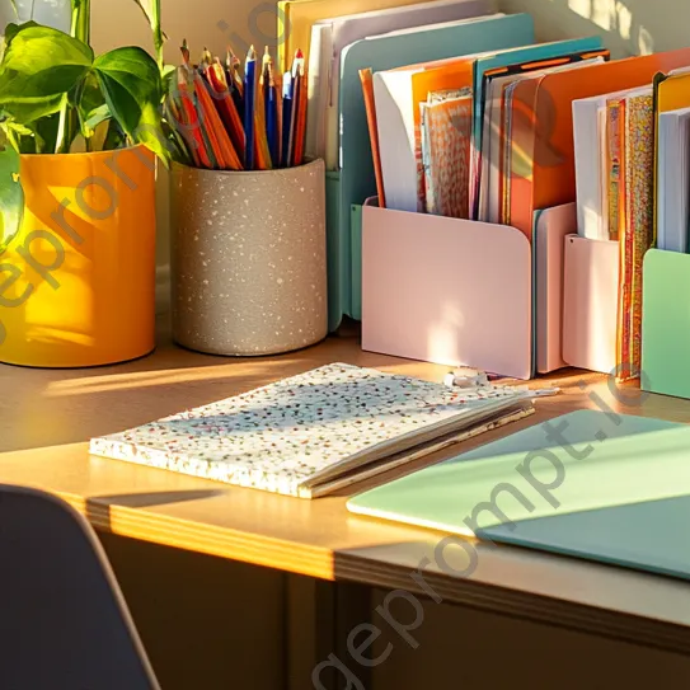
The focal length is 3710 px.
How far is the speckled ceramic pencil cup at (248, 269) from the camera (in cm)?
249.3
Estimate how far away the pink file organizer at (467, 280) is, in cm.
247.5
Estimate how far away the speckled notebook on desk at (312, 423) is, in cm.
232.5
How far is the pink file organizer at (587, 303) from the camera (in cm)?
245.4
